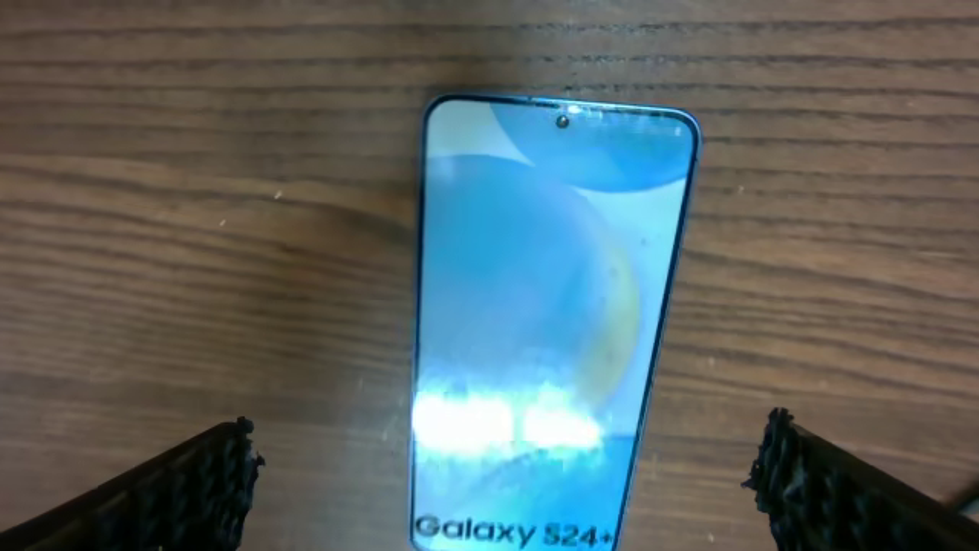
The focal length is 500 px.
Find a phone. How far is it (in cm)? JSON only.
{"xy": [543, 308], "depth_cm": 14.8}
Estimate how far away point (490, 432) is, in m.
0.162
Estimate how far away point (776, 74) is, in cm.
13.6
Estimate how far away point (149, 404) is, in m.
0.167
